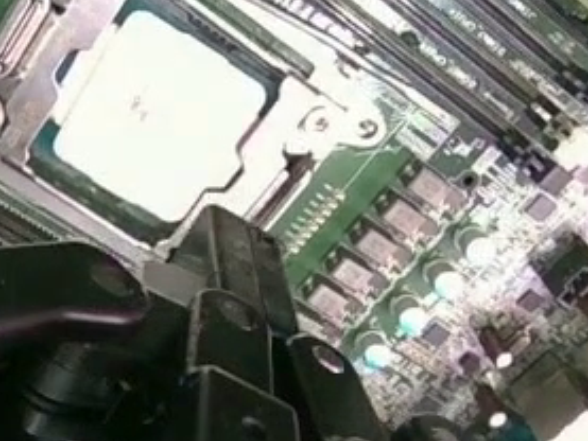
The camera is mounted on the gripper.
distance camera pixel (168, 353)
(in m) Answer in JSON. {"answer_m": 0.114}
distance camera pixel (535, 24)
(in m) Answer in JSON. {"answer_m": 0.218}
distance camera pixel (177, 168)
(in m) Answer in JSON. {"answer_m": 0.214}
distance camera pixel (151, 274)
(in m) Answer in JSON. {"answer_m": 0.129}
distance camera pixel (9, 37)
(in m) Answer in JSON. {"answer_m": 0.198}
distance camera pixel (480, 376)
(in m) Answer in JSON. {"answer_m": 0.265}
